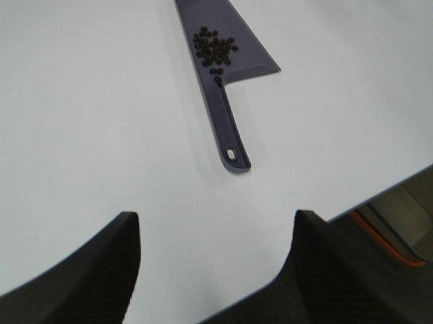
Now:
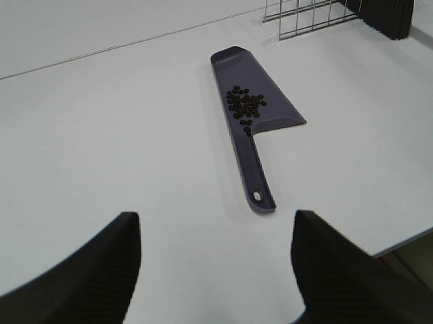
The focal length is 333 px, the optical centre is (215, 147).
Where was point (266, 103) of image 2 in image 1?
[237, 48]
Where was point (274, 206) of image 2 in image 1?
[249, 165]
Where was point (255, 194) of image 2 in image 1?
[229, 152]
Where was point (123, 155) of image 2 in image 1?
[79, 112]
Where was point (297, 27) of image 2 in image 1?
out of view
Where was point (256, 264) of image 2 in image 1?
[232, 226]
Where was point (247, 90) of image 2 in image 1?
[216, 33]
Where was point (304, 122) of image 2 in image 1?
[278, 70]
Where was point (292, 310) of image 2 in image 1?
[269, 270]
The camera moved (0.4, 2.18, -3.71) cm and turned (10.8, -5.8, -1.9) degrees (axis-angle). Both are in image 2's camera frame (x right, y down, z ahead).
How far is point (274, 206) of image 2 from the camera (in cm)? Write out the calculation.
In image 1: (249, 165)
Lens distortion: small
Corrected for the turn = (249, 165) rotated by (-10.8, 5.8, 1.9) degrees = (283, 232)
Disparity in y = 232 - 206 = 26 px
Pixels from centre = 232 - 147 = 85 px
Depth = (focal length * move down - pixels from centre * move ahead) / disparity = (333 * 2.18 - 85 * (-3.71)) / 26 = (725.94 - (-315.35)) / 26 = 1041.29 / 26 = 40.0 cm
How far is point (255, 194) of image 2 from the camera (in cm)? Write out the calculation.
In image 1: (229, 152)
Lens distortion: small
Corrected for the turn = (229, 152) rotated by (-10.8, 5.8, 1.9) degrees = (263, 217)
Disparity in y = 217 - 194 = 23 px
Pixels from centre = 217 - 147 = 70 px
Depth = (focal length * move down - pixels from centre * move ahead) / disparity = (333 * 2.18 - 70 * (-3.71)) / 23 = (725.94 - (-259.7)) / 23 = 985.64 / 23 = 42.9 cm
